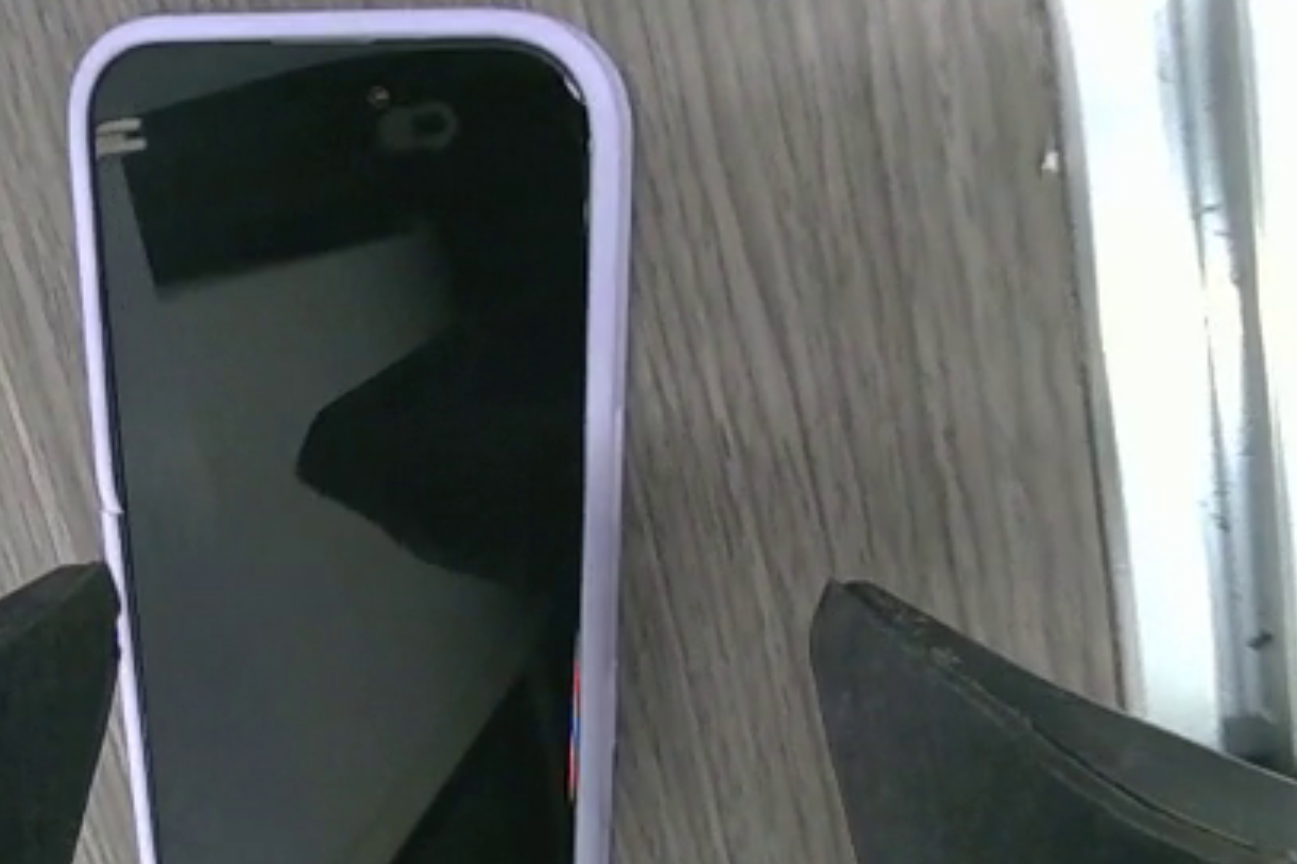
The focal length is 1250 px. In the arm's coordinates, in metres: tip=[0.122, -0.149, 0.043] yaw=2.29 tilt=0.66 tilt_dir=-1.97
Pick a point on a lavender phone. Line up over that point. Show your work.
Lavender phone: at (352, 527)
Where the gripper would land: (518, 546)
Error right in the picture ≈ -0.025 m
Error up in the picture ≈ 0.000 m
Picture right, in the arm's axes = (cos(yaw), sin(yaw)) = (cos(2.29), sin(2.29)) = (-0.659, 0.752)
Picture up, in the arm's axes = (-sin(yaw), cos(yaw)) = (-0.752, -0.659)
Move = error right × picture right + error up × picture up = -0.025 × (-0.659, 0.752) + 0.000 × (-0.752, -0.659) = (0.016, -0.019) m
New position = tip + move = (0.122, -0.149) + (0.016, -0.019) = (0.138, -0.168) m
Distance to move = √(0.016² + (-0.019)²) = 0.025 m
Lined up before the move (within 0.02 m)? 0.025 ≥ 0.02, so no
